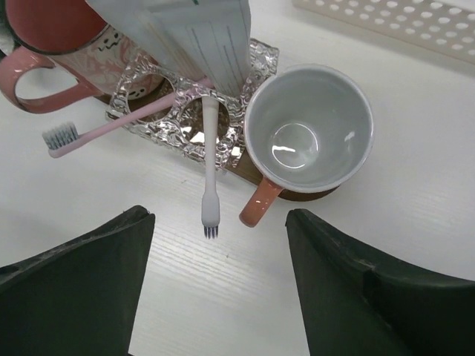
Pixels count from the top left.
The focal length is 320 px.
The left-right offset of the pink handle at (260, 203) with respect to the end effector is 3 cm to the right.
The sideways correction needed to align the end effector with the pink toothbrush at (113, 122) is 8 cm to the left.
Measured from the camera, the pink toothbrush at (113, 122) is 23 cm away.
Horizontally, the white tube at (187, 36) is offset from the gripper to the left.
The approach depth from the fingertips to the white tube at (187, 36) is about 8 cm.
